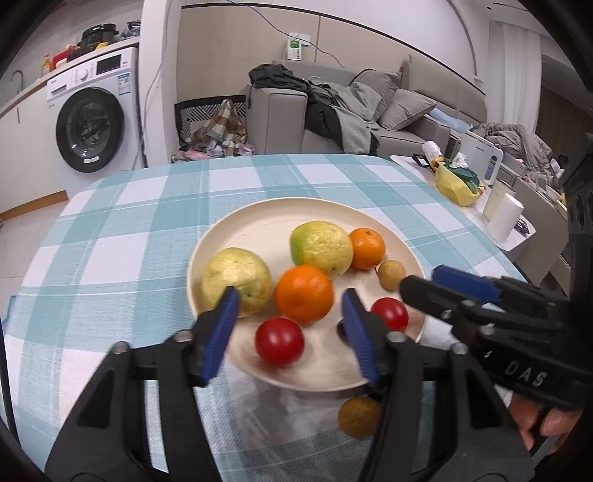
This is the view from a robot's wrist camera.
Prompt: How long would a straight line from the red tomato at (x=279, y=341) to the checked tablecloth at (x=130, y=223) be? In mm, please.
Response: ~233 millimetres

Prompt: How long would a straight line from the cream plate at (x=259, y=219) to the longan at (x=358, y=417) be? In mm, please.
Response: ~198 millimetres

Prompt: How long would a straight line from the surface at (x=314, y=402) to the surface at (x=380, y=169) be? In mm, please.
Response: ~424 millimetres

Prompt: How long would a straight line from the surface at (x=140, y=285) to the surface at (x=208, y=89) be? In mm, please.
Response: ~1606 millimetres

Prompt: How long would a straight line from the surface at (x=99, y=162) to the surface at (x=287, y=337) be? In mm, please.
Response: ~1275 millimetres

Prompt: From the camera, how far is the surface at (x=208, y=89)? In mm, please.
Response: ~1306 millimetres

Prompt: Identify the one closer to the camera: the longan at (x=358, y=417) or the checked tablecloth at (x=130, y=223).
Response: the longan

